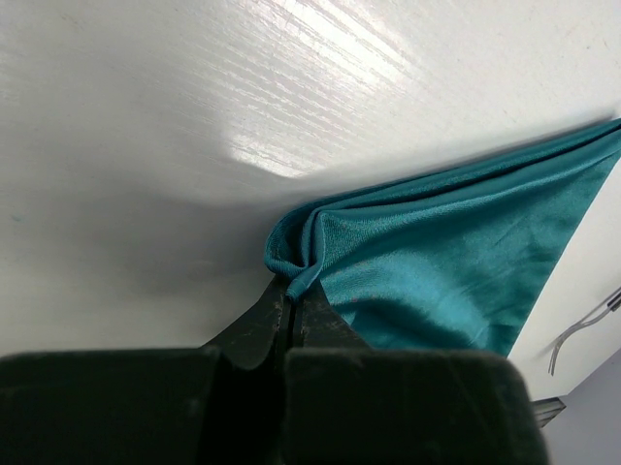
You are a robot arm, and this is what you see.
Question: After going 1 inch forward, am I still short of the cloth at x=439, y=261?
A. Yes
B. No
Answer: A. Yes

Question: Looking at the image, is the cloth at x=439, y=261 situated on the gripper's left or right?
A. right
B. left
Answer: A. right

